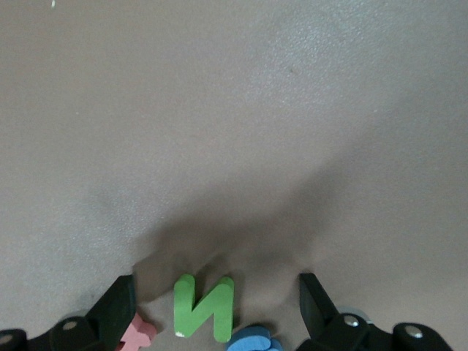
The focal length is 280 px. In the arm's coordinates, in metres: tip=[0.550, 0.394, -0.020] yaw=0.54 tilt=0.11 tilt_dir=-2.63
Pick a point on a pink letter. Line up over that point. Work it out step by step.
Pink letter: at (138, 333)
Spot straight below the gripper: (216, 279)
Error right in the picture ≈ -0.038 m
Error up in the picture ≈ -0.019 m
Picture right, in the arm's axes = (cos(yaw), sin(yaw)) = (cos(0.54), sin(0.54)) = (0.858, 0.514)
Picture up, in the arm's axes = (-sin(yaw), cos(yaw)) = (-0.514, 0.858)
Move = error right * picture right + error up * picture up = -0.038 * (0.858, 0.514) + (-0.019) * (-0.514, 0.858) = (-0.023, -0.036) m
New position = tip + move = (0.550, 0.394) + (-0.023, -0.036) = (0.527, 0.358) m
Length of the move = sqrt((-0.023)^2 + (-0.036)^2) = 0.043 m
Already lined up (within 0.02 m)? 0.043 >= 0.02, so no
